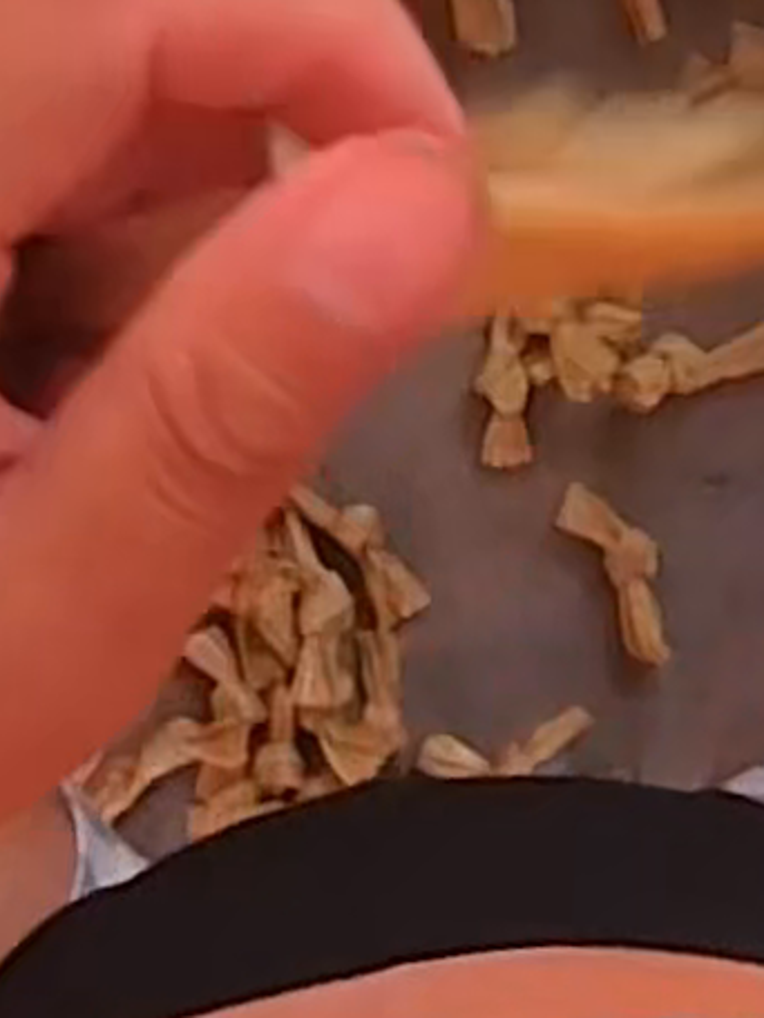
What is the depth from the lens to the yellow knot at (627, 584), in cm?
71.4
